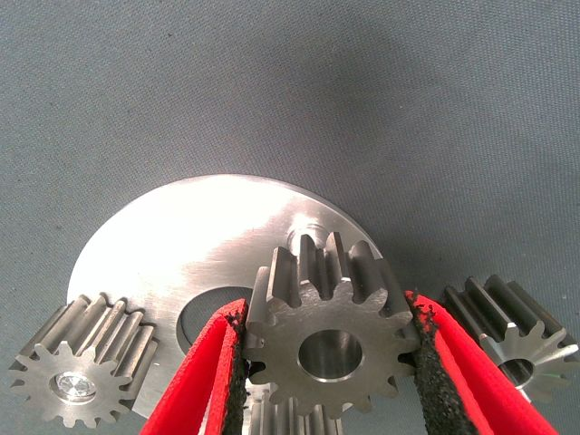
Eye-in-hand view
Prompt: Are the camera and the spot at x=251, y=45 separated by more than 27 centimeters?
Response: no

